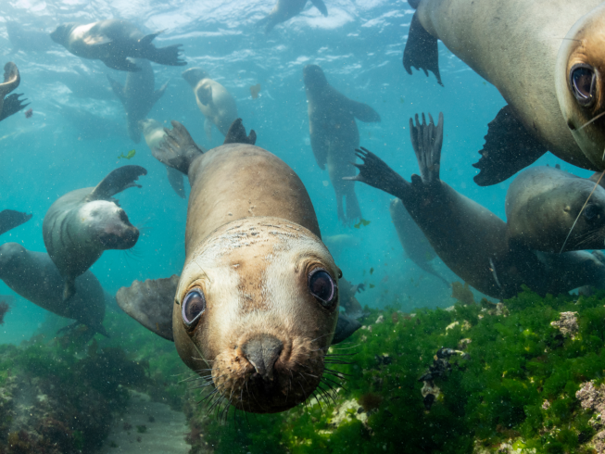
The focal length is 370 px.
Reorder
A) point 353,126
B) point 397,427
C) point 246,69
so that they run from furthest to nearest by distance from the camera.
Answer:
1. point 246,69
2. point 353,126
3. point 397,427

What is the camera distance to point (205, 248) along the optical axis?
231cm

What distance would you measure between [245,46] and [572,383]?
2589 cm

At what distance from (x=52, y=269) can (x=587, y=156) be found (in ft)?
28.3

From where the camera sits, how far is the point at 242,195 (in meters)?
2.96

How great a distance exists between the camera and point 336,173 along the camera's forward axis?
17133 mm

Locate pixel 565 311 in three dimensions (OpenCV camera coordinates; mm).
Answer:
(2344, 756, 3288)

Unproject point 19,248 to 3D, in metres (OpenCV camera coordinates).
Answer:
(-5.50, 0.43, 7.37)

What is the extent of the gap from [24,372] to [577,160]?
7.23 meters

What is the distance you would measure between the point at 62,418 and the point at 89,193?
3713mm

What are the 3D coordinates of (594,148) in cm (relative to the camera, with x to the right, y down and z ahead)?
(131, -35, 165)

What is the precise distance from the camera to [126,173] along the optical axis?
6729mm

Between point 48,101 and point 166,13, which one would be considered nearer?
point 166,13

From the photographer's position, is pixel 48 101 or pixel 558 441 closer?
pixel 558 441

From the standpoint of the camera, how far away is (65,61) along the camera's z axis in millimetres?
23074

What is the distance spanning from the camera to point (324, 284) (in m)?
1.89

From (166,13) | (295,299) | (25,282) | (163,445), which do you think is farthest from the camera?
(166,13)

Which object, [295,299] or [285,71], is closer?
[295,299]

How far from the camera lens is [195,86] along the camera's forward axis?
63.0ft

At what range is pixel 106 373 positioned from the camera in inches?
258

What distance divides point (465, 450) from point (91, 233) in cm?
474

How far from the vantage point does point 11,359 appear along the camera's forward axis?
6.30 m

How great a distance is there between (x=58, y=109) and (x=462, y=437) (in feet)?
122
